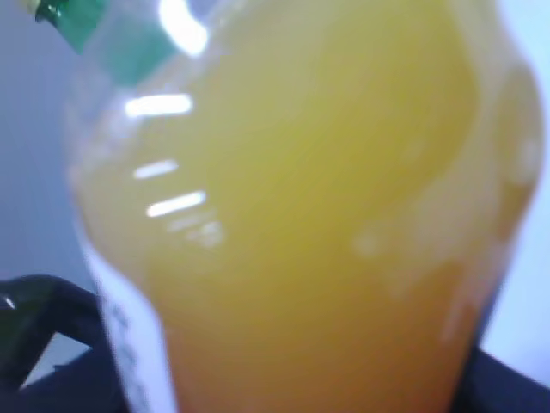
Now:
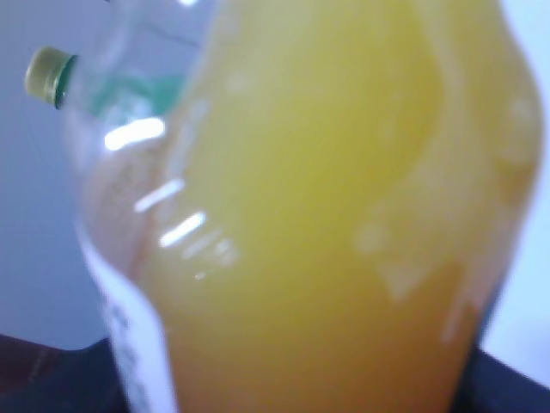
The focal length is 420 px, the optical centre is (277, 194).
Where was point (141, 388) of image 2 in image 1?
on the gripper
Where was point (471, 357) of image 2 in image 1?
on the gripper
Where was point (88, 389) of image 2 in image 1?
on the gripper
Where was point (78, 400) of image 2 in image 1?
on the gripper
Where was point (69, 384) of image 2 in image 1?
on the gripper
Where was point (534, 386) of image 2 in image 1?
on the gripper
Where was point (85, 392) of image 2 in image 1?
on the gripper
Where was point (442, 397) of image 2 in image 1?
on the gripper
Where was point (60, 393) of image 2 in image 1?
on the gripper
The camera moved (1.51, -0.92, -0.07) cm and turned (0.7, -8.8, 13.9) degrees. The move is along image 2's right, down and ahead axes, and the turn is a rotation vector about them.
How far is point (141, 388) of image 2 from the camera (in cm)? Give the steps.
Match in image 1: it moves with the camera, so can't triangulate
Depth: about 7.4 cm
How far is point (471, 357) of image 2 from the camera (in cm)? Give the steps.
Match in image 1: it moves with the camera, so can't triangulate
Depth: about 7.9 cm
